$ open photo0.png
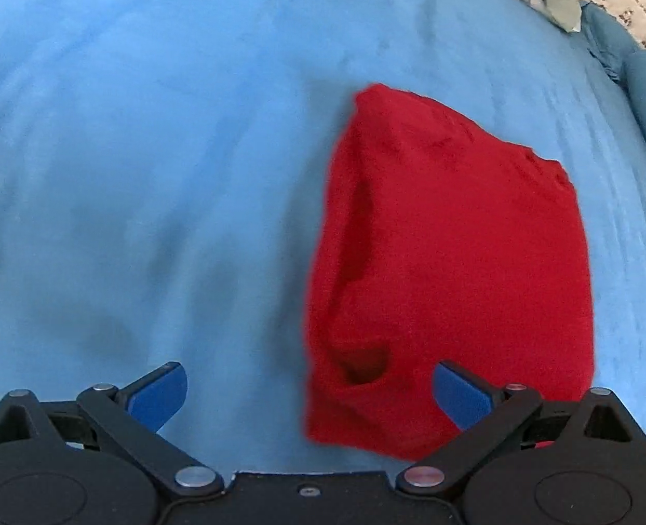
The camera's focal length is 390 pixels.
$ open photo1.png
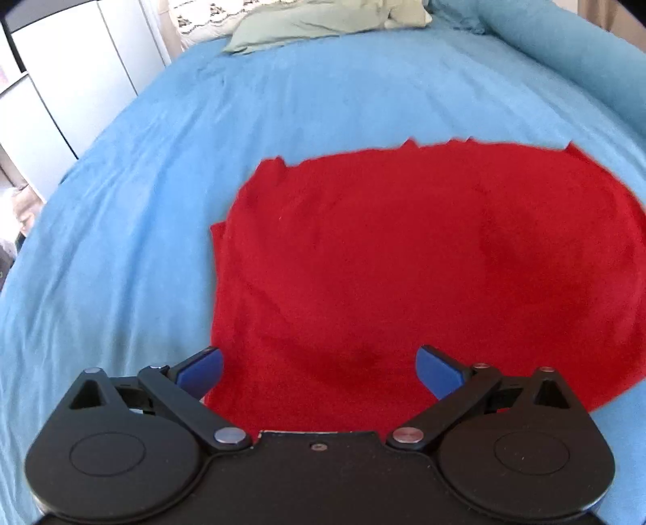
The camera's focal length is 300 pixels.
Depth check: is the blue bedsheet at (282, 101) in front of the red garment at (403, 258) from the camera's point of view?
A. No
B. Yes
A
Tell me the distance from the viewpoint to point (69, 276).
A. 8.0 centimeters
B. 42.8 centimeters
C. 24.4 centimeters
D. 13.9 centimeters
C
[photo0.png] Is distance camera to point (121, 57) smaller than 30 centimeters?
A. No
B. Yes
B
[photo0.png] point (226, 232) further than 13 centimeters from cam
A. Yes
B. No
A
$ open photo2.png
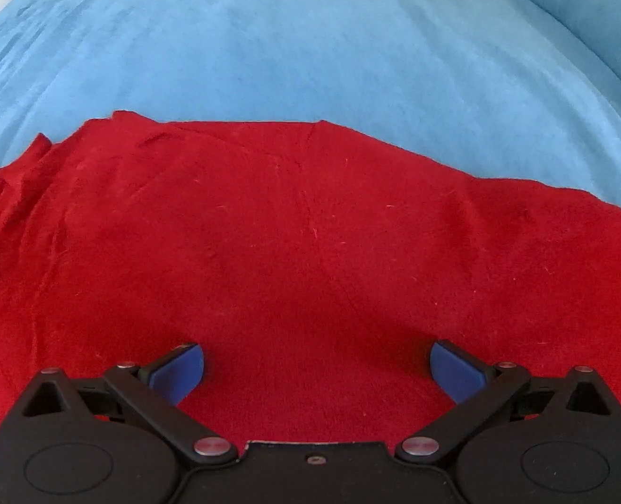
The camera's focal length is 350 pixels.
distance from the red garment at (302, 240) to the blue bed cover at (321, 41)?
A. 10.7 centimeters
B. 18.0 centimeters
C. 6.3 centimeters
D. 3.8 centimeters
B
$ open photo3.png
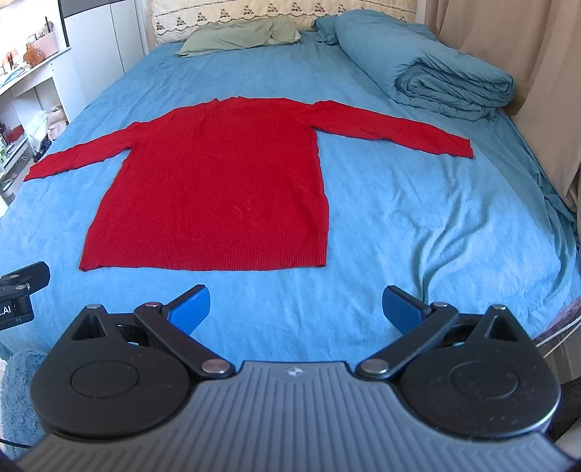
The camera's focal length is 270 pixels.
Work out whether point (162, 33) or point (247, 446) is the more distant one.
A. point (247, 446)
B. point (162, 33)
B
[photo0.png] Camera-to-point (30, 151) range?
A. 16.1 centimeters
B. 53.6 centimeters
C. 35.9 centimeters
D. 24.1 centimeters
A
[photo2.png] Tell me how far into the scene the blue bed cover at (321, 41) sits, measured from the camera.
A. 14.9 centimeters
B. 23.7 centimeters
B
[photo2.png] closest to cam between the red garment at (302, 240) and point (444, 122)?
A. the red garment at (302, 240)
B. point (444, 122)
A
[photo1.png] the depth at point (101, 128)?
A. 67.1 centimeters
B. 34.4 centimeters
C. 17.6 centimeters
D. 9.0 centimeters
A
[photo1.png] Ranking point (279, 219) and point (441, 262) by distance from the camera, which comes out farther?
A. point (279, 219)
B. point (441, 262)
A
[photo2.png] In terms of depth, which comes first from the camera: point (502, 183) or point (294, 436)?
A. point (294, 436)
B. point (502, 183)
A
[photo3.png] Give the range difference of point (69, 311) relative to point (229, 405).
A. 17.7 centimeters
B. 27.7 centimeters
B
